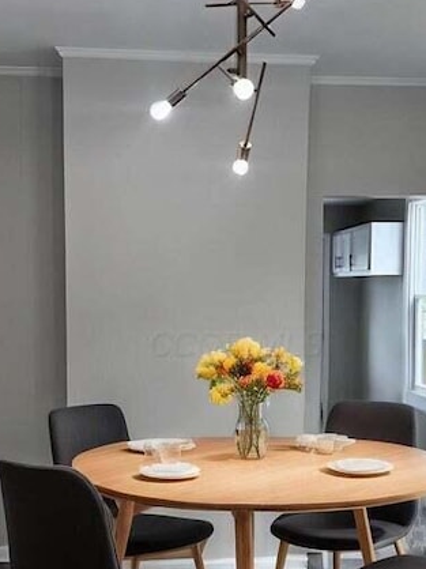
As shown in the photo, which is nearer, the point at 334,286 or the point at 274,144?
the point at 274,144

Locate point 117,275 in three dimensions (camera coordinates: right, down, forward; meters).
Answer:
(-0.46, -0.04, 4.08)

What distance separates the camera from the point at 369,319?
6870 millimetres

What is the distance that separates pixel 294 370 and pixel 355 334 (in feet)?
14.2

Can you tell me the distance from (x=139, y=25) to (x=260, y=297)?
1.38 meters

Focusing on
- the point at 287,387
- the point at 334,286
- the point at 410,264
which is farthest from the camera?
the point at 334,286

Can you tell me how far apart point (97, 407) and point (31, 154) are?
1.44 meters

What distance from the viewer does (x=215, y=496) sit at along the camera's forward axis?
2.38m

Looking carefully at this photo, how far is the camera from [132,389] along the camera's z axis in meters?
4.08

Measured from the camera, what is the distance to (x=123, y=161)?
13.4ft

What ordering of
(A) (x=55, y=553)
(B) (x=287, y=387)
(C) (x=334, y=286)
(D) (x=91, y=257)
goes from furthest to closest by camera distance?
(C) (x=334, y=286) > (D) (x=91, y=257) > (B) (x=287, y=387) > (A) (x=55, y=553)

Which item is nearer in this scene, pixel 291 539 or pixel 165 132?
pixel 291 539

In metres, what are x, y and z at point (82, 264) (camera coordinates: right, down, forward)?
(-0.63, -0.09, 4.06)

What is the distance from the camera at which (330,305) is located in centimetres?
733

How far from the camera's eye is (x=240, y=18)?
7.88ft

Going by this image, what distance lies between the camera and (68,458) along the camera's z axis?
3375mm

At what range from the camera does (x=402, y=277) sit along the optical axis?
19.9 ft

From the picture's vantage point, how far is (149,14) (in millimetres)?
3525

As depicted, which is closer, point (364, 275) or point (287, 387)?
point (287, 387)

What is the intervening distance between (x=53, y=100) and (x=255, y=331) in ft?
5.15

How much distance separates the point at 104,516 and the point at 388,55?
283 cm

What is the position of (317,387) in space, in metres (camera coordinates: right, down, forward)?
(0.57, 0.56, 4.43)

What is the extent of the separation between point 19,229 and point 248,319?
1266 mm
